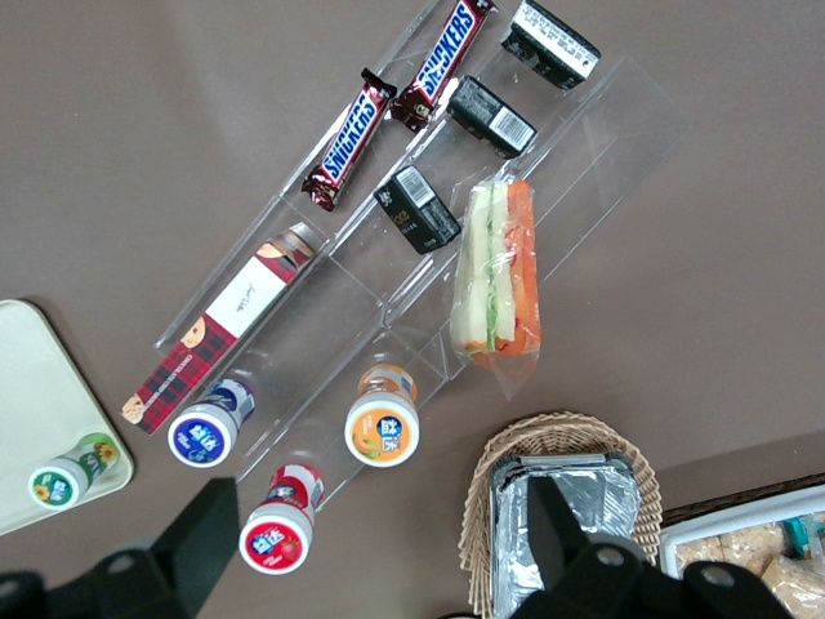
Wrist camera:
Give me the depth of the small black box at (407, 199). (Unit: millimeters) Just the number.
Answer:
409
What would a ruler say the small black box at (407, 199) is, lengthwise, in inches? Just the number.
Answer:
2.7
